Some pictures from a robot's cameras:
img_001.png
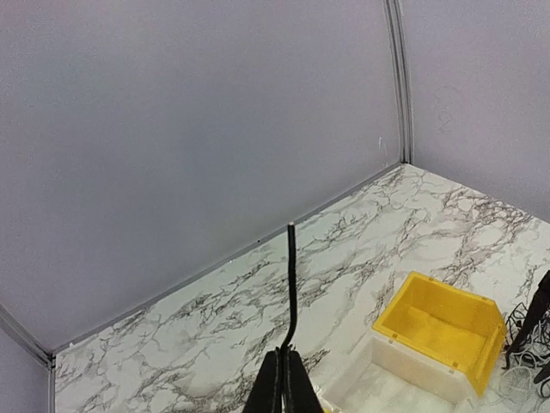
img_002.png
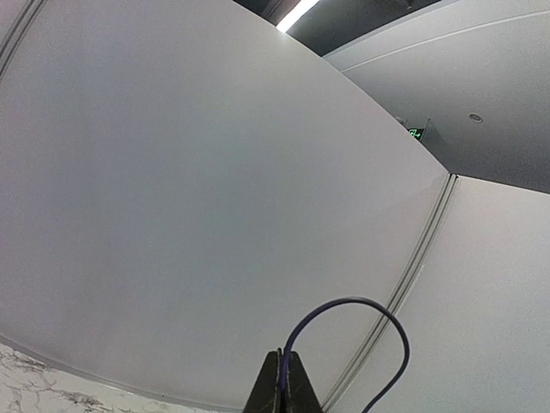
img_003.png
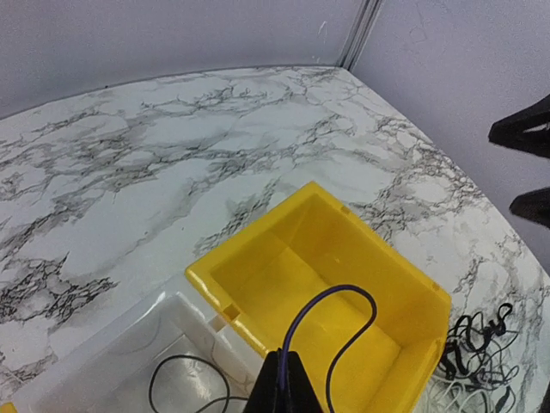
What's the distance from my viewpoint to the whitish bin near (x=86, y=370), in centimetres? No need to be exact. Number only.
11
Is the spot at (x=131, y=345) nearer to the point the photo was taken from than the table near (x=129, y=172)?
Yes
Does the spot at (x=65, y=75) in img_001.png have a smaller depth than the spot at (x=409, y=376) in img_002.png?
Yes
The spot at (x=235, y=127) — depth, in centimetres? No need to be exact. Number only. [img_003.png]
36
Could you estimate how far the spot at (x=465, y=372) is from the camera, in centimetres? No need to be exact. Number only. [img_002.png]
55
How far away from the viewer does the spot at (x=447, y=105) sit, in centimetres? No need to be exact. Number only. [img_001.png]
66
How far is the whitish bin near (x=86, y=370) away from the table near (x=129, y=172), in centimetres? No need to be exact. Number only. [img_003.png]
22
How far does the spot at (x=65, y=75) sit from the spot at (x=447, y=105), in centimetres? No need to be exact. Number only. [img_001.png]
87
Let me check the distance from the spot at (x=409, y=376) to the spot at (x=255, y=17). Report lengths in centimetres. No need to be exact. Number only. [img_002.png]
100
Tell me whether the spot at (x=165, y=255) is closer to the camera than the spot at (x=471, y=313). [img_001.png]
No
